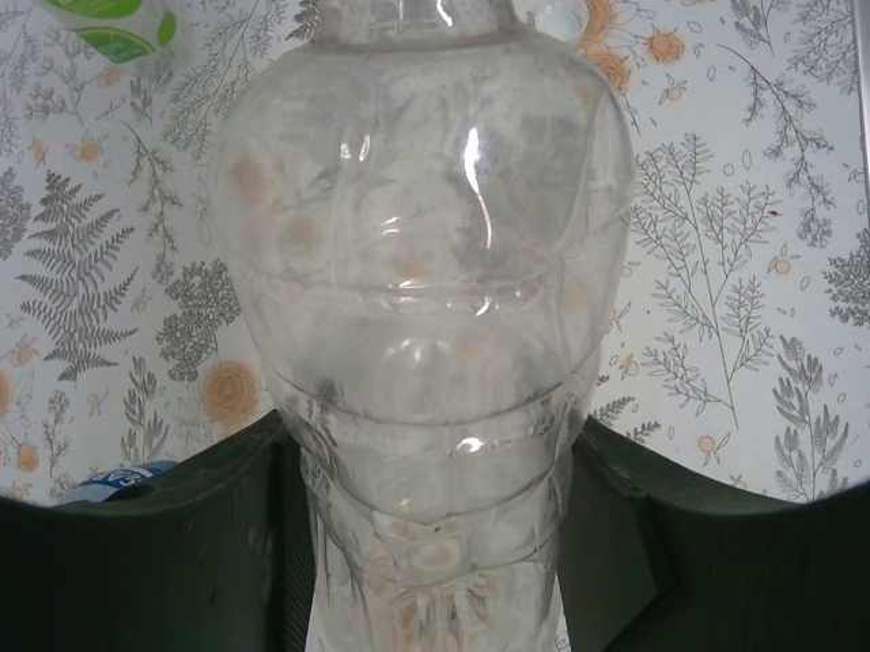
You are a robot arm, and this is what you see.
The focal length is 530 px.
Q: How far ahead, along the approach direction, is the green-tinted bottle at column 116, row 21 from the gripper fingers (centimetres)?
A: 26.8 cm.
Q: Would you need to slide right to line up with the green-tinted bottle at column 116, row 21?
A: No.
